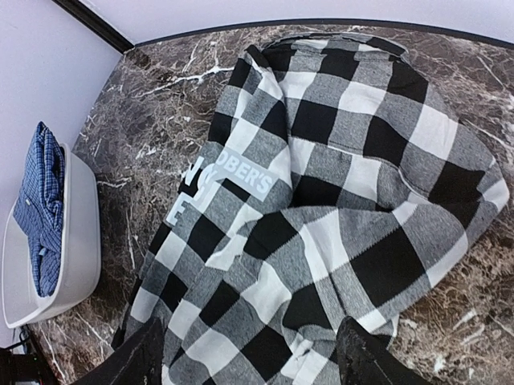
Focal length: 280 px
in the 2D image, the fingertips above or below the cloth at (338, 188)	Below.
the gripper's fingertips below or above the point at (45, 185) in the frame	Below.
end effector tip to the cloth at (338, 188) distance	7 inches.
